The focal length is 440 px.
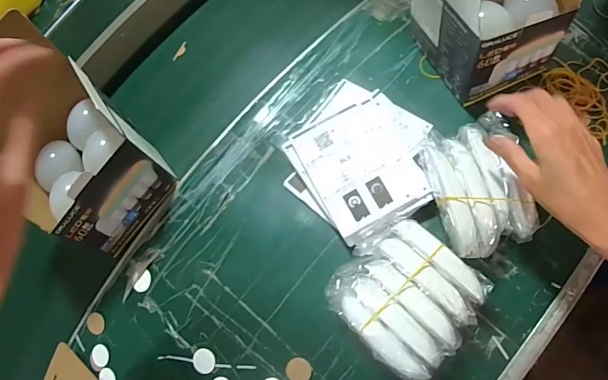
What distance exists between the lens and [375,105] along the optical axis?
445 mm

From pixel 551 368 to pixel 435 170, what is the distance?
85.5 cm

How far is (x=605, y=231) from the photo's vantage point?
25.9cm

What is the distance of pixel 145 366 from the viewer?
444 millimetres

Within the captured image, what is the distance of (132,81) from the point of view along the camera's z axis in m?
0.588

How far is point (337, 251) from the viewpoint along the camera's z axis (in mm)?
435

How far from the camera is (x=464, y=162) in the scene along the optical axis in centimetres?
38.1

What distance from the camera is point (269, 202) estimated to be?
0.474 m

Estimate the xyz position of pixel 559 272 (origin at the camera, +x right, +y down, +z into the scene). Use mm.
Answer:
(250, 79, 374)

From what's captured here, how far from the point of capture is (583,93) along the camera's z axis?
424 millimetres

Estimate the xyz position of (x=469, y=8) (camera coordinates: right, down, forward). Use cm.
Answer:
(13.0, -15.9, 33.5)

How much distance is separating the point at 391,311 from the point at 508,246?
0.498 feet

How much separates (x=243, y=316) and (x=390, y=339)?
0.533 ft

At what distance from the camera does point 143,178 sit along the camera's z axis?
45.6cm

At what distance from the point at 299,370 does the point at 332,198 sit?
0.170 metres

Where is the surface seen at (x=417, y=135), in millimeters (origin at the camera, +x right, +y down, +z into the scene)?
(116, -57, 443)
